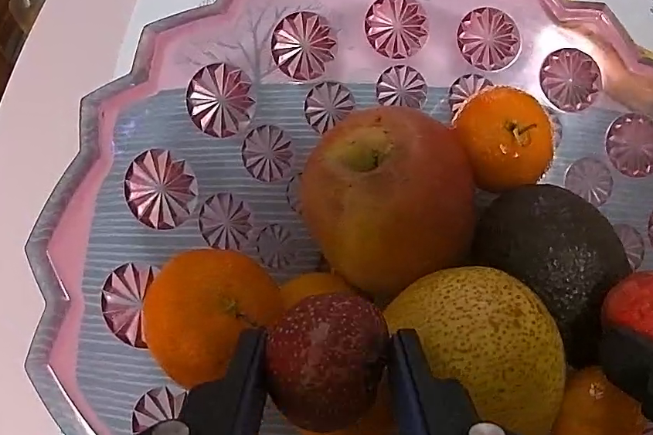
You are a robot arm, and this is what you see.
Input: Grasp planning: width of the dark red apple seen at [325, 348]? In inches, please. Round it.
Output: 1in.
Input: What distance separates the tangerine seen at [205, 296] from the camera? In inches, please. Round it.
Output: 5in.
